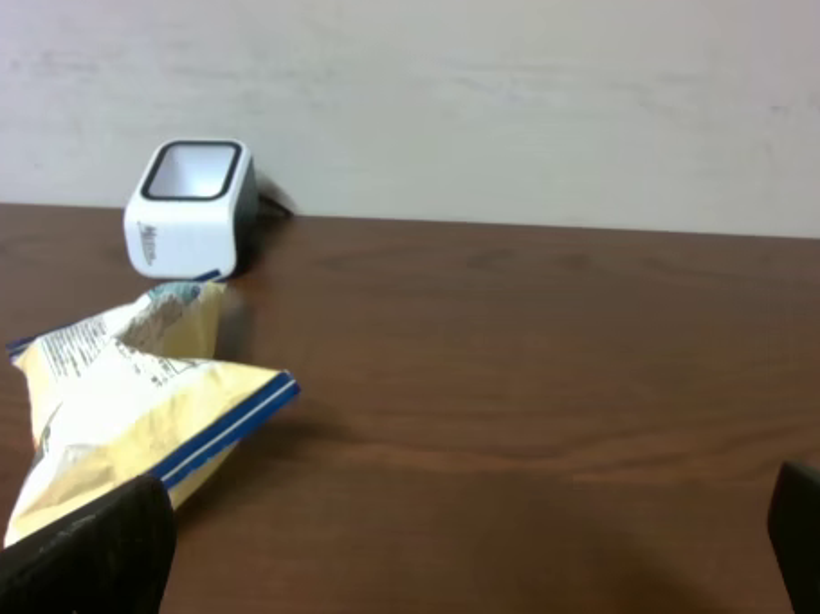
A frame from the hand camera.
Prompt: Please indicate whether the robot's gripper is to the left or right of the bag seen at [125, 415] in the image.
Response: right

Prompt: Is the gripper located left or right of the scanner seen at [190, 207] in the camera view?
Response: right

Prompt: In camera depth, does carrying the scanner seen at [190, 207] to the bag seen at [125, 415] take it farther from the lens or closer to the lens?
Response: closer

